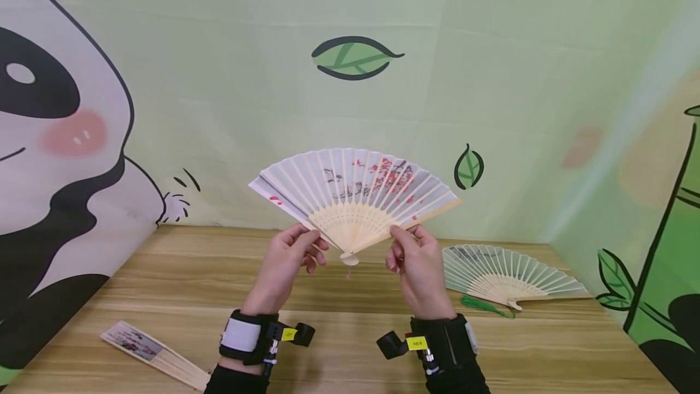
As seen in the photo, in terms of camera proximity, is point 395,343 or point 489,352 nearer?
point 395,343

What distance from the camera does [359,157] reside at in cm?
46.4

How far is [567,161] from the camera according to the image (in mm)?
612

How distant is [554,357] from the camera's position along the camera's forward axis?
479 millimetres

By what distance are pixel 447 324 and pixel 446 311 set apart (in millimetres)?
16

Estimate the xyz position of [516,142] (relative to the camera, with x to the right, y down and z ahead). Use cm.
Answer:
(32.6, -12.2, 57.0)

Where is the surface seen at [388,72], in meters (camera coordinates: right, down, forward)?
(0.055, -0.225, 0.461)

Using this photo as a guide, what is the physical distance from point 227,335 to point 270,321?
0.05 metres

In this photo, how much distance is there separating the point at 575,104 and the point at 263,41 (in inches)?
21.99

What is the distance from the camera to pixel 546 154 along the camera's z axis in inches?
23.48

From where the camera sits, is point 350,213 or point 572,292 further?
point 572,292

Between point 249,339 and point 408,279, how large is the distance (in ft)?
0.67

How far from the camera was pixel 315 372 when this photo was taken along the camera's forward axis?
0.44 meters

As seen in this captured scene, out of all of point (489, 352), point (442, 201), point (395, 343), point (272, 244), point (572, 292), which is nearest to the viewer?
point (395, 343)

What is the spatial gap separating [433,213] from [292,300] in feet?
1.06

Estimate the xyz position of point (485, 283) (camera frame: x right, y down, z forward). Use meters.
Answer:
(0.282, 0.208, 0.610)

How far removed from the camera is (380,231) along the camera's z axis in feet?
1.35

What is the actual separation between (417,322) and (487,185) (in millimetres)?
405

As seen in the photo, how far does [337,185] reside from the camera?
1.447 ft

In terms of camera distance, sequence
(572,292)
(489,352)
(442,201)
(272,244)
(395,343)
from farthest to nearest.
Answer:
(572,292), (489,352), (442,201), (272,244), (395,343)

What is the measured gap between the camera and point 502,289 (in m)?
0.58

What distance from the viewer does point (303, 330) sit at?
375 mm

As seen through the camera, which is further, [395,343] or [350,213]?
[350,213]
